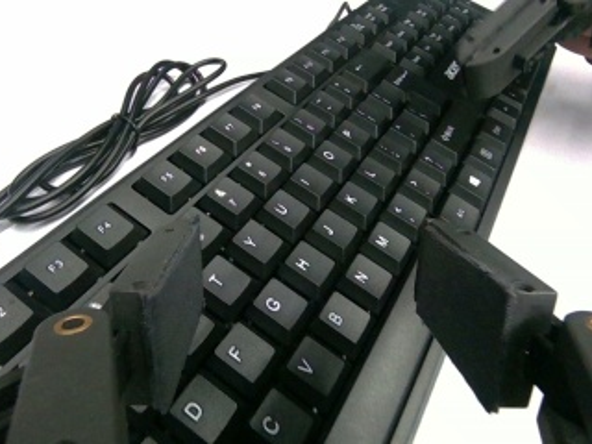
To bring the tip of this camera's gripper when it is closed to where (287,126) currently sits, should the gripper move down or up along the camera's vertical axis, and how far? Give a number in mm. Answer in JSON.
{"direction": "up", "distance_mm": 50}

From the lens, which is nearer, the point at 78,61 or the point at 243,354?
the point at 243,354

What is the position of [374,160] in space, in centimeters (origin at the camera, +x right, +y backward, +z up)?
(3.5, -18.1, 2.8)

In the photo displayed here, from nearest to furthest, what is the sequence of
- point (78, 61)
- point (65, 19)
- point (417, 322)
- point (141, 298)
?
point (141, 298) < point (417, 322) < point (78, 61) < point (65, 19)

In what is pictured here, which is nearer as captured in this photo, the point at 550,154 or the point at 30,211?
the point at 30,211

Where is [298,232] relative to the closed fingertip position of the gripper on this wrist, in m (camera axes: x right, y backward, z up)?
(-0.003, -0.036, 0.004)

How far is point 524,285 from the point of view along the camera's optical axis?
7.1 centimetres

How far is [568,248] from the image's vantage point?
0.200m

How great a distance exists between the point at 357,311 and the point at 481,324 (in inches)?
2.36

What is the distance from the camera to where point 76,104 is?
188mm

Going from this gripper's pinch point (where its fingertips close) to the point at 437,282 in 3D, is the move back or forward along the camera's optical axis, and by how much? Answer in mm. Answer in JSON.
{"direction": "back", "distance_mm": 22}

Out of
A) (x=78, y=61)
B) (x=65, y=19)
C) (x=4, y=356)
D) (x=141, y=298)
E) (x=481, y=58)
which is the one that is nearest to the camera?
(x=141, y=298)

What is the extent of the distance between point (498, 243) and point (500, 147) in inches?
2.03

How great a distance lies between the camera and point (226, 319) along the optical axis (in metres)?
0.125

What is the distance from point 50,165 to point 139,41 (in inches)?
4.44

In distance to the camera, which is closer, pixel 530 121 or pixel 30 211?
pixel 30 211

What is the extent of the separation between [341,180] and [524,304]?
0.108m

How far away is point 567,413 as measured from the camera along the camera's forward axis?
0.207 ft

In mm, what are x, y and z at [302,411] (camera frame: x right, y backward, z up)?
(2, -112, -53)

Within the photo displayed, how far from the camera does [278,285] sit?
0.132 meters

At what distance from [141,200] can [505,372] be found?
0.395 feet

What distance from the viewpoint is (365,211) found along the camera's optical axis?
16.0 centimetres

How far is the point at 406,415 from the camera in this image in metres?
0.122

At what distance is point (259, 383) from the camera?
0.376ft

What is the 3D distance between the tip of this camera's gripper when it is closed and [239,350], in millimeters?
37

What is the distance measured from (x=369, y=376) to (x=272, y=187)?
77mm

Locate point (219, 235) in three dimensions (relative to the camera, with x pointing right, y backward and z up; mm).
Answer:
(-27, -137, -5)
